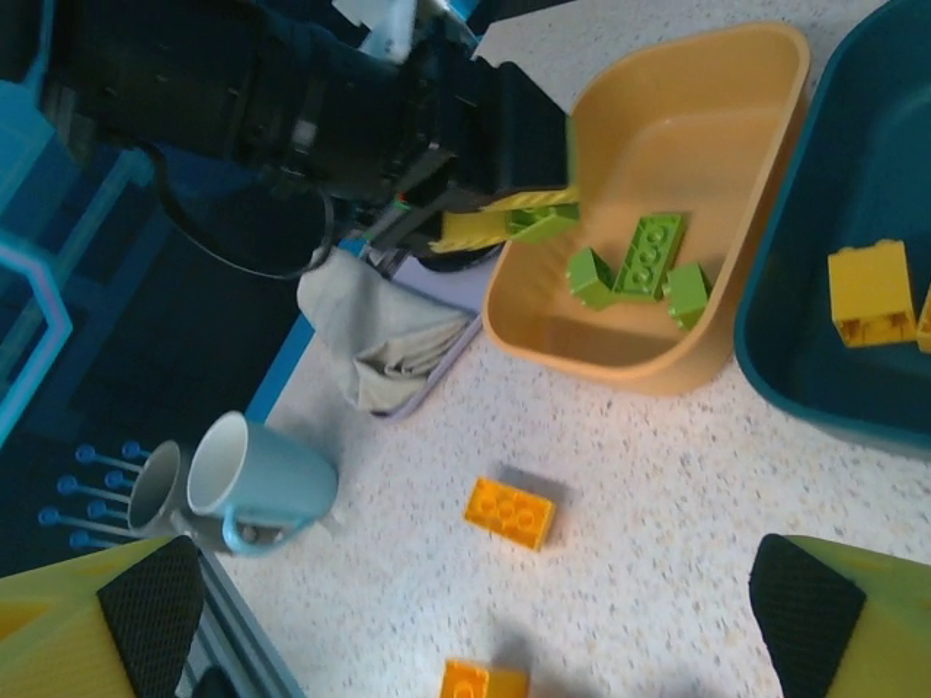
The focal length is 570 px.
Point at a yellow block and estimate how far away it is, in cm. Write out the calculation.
Location: (870, 287)
Edges: (865, 247), (876, 344)
Apparent size = sqrt((876 - 865)^2 + (344 - 247)^2) = 98 px
Physical size ≈ 4.9 cm
Depth = focal length * physical size / apparent size = 570 * 4.9 / 98 = 28.5 cm
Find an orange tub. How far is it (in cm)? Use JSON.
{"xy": [690, 124], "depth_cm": 42.5}
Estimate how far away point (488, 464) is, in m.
0.42
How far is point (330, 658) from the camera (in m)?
0.43
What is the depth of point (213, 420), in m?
0.68
